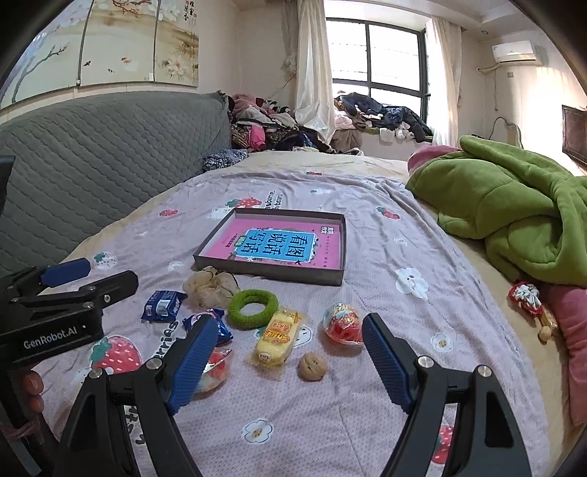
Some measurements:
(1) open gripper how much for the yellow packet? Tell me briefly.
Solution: Maybe 4.2 centimetres.
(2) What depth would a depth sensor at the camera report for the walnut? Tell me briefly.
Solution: Estimated at 23.8 centimetres.
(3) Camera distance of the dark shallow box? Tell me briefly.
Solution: Estimated at 41.4 centimetres.
